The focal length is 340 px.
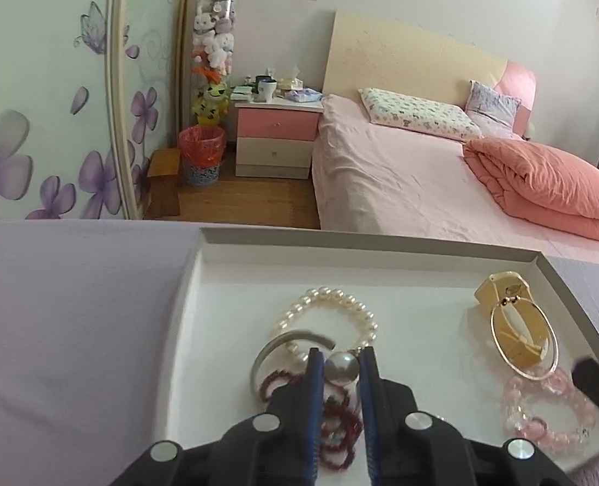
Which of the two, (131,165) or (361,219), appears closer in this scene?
(361,219)

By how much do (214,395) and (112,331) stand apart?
91 millimetres

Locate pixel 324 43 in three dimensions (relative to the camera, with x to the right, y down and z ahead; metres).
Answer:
(0.109, -1.213, 1.768)

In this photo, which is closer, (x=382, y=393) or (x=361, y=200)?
(x=382, y=393)

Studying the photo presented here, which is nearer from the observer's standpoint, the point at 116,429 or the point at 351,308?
the point at 116,429

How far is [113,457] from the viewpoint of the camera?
136 mm

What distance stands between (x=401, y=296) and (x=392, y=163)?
108.3 centimetres

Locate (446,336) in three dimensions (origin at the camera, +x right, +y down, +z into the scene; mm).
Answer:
(109, 69, 225)

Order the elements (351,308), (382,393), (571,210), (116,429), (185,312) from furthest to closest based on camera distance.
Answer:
(571,210) → (351,308) → (185,312) → (116,429) → (382,393)

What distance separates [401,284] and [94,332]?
24.1 cm

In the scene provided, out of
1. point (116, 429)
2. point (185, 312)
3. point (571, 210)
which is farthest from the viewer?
point (571, 210)

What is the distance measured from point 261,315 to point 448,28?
7.368ft

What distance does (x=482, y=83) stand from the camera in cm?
181.5

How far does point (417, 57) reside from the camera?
1.755 meters

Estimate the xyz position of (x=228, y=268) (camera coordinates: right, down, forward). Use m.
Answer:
(-0.055, 0.019, 0.255)

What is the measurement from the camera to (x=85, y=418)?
150 millimetres

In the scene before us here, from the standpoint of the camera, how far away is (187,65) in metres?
1.723

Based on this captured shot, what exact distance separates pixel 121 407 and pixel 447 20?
2.352 metres

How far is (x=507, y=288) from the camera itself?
0.234 meters

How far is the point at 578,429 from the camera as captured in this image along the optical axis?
0.149 meters

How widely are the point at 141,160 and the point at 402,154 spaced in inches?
47.78

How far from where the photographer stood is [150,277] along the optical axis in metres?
0.247

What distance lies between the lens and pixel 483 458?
5.6cm
